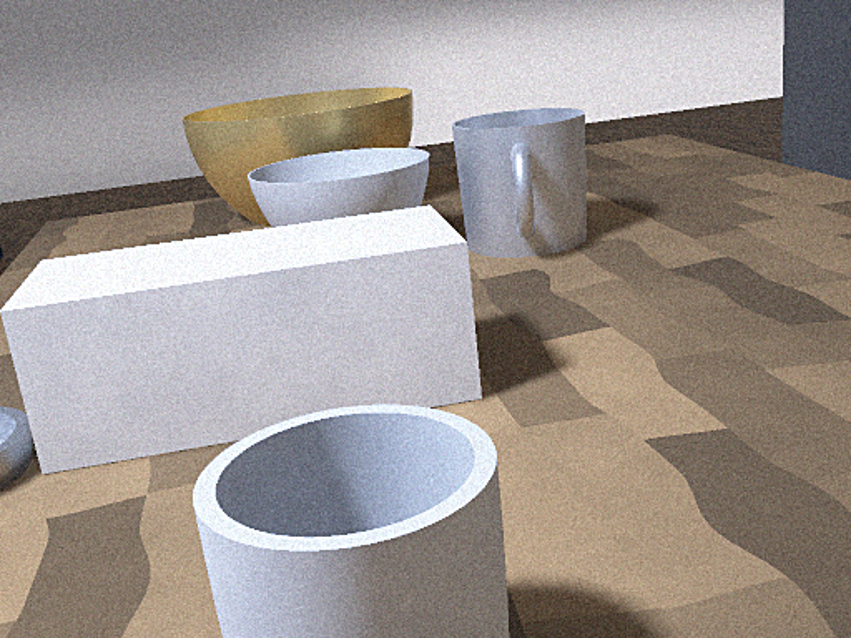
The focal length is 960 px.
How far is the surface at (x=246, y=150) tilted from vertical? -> 9°
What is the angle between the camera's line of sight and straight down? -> 72°
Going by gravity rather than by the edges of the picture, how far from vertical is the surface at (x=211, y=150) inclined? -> 10°
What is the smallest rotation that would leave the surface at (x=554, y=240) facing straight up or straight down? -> 88°
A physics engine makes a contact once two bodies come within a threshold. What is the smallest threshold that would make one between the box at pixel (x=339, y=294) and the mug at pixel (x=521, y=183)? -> 11 cm
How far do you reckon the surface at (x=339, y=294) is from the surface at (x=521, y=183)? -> 19 cm
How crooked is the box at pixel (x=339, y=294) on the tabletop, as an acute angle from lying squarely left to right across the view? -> 10°
